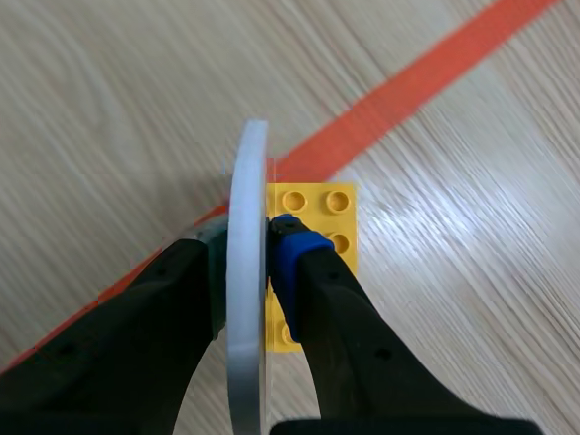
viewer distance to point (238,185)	0.091 meters
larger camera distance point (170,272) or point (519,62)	Point (519,62)
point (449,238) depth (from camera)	0.192 meters
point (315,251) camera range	0.103 meters
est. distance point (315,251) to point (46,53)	0.158 meters
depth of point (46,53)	0.173 meters
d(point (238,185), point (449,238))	0.138 meters
